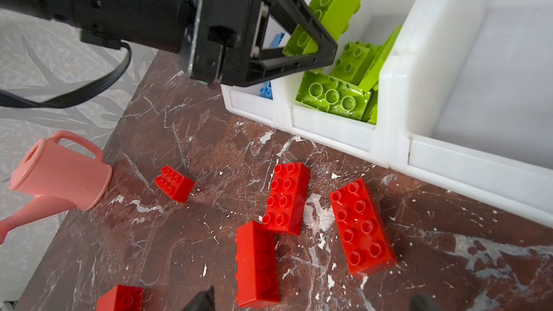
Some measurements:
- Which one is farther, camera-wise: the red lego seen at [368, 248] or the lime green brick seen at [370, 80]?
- The more distant is the lime green brick.
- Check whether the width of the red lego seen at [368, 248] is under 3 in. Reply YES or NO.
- YES
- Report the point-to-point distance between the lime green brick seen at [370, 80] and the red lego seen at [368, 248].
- Roughly 4.9 in in a straight line.
